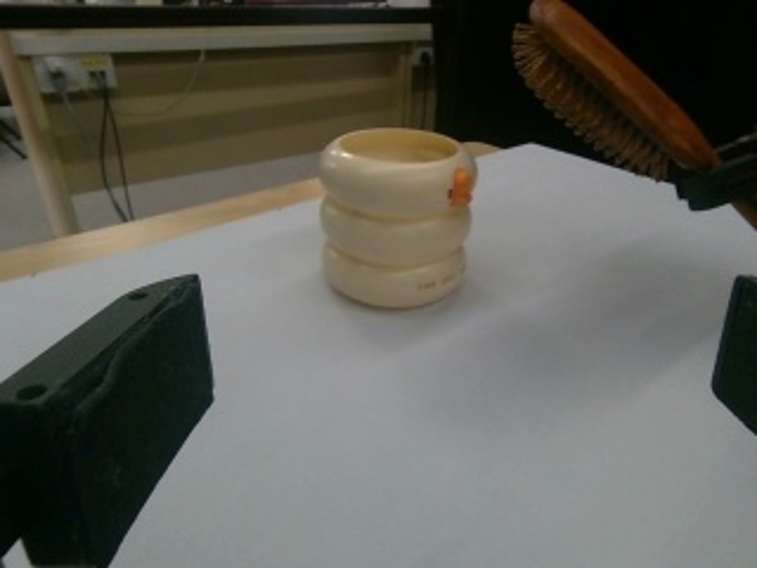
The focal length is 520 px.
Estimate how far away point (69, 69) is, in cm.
127.0
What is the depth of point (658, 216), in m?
0.505
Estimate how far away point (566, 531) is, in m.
0.213
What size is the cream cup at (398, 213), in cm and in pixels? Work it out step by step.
Actual size: about 13.0 cm
Edge pixels: (398, 128), (398, 308)
Size in the image = 308 - 128 = 180 px
